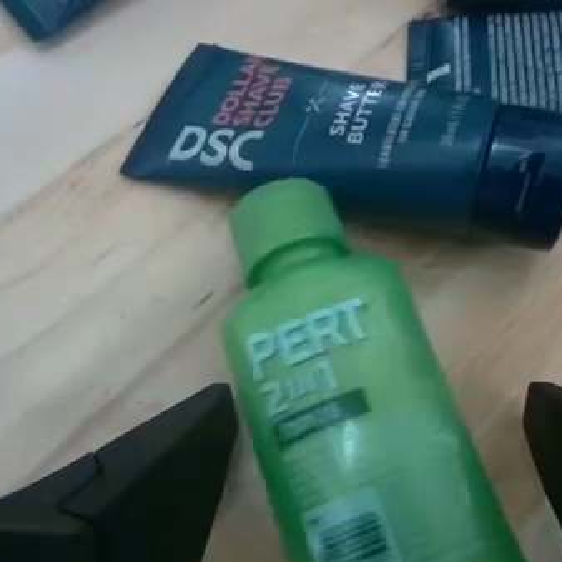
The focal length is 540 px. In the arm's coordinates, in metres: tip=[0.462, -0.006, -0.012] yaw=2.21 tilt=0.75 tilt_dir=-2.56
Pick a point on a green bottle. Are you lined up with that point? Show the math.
Green bottle: at (350, 379)
Going straight down, the gripper lands at: (385, 399)
Error right in the picture ≈ -0.009 m
Error up in the picture ≈ -0.003 m
Picture right, in the arm's axes = (cos(yaw), sin(yaw)) = (cos(2.21), sin(2.21)) = (-0.597, 0.803)
Picture up, in the arm's axes = (-sin(yaw), cos(yaw)) = (-0.803, -0.597)
Move = error right × picture right + error up × picture up = -0.009 × (-0.597, 0.803) + (-0.003) × (-0.803, -0.597) = (0.008, -0.005) m
Goal = tip + move = (0.462, -0.006) + (0.008, -0.005) = (0.470, -0.011) m
Distance to move = √(0.008² + (-0.005)²) = 0.009 m
Lined up (within 0.02 m)? 0.009 < 0.02, so yes
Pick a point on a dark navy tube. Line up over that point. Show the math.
Dark navy tube: at (434, 160)
Going straight down, the gripper lands at: (385, 399)
Error right in the picture ≈ 0.008 m
Error up in the picture ≈ 0.043 m
Picture right, in the arm's axes = (cos(yaw), sin(yaw)) = (cos(2.21), sin(2.21)) = (-0.597, 0.803)
Picture up, in the arm's axes = (-sin(yaw), cos(yaw)) = (-0.803, -0.597)
Move = error right × picture right + error up × picture up = 0.008 × (-0.597, 0.803) + 0.043 × (-0.803, -0.597) = (-0.039, -0.019) m
Goal = tip + move = (0.462, -0.006) + (-0.039, -0.019) = (0.423, -0.025) m
Distance to move = √((-0.039)² + (-0.019)²) = 0.043 m
Lined up before moving (within 0.02 m)? 0.043 ≥ 0.02, so no
